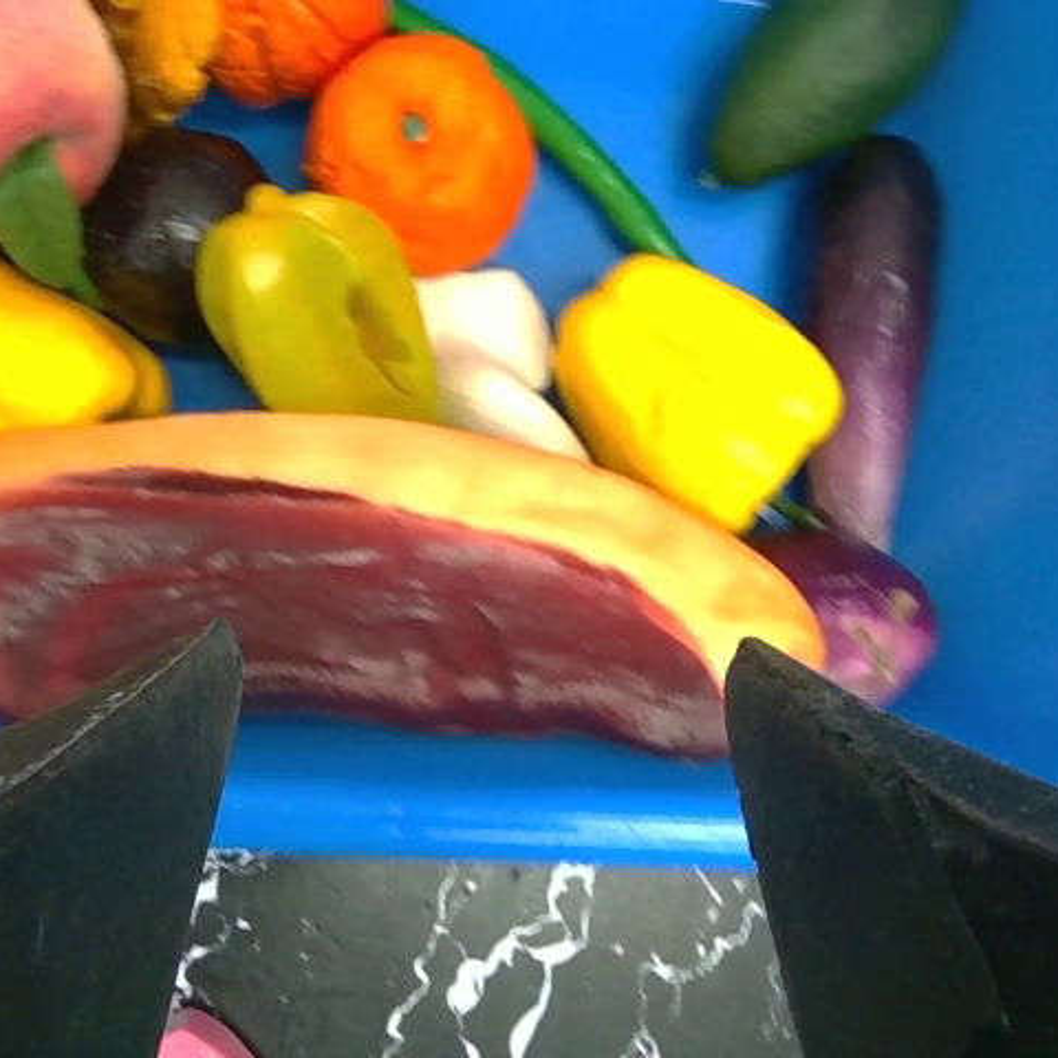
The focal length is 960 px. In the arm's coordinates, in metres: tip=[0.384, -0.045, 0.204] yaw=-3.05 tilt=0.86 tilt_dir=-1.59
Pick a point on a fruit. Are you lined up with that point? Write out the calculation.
Fruit: pixel (419, 137)
Spot straight below the gripper: (438, 601)
Error right in the picture ~ -0.003 m
Error up in the picture ~ 0.133 m
Picture right, in the arm's axes = (cos(yaw), sin(yaw)) = (cos(-3.05), sin(-3.05)) = (-0.996, -0.091)
Picture up, in the arm's axes = (-sin(yaw), cos(yaw)) = (0.091, -0.996)
Move = error right * picture right + error up * picture up = -0.003 * (-0.996, -0.091) + 0.133 * (0.091, -0.996) = (0.015, -0.132) m
Goal = tip + move = (0.384, -0.045) + (0.015, -0.132) = (0.399, -0.177) m
Distance to move = sqrt(0.015**2 + (-0.132)**2) = 0.133 m
Lined up (within 0.02 m)? 0.133 >= 0.02, so no
